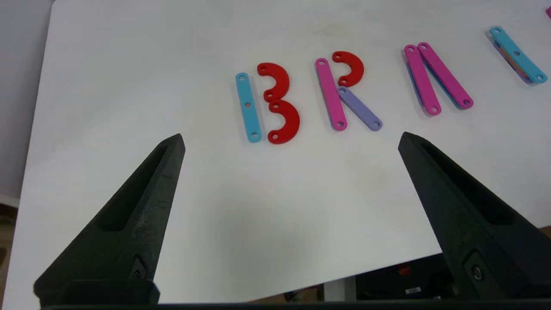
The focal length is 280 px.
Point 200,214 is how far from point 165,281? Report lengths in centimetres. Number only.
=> 8.4
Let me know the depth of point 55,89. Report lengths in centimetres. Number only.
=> 44.8
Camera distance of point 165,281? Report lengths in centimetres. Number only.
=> 31.6
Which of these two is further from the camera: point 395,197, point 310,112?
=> point 310,112
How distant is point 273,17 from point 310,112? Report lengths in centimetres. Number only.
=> 20.9
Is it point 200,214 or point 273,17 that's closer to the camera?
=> point 200,214
